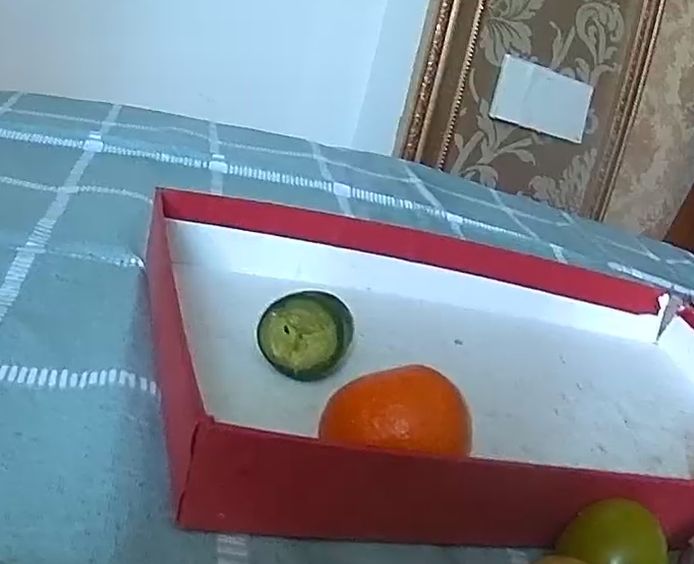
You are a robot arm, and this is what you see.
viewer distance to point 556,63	1.014m
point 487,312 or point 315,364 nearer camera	point 315,364
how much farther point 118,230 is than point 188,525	0.183m
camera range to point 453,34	0.916m
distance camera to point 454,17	0.906m
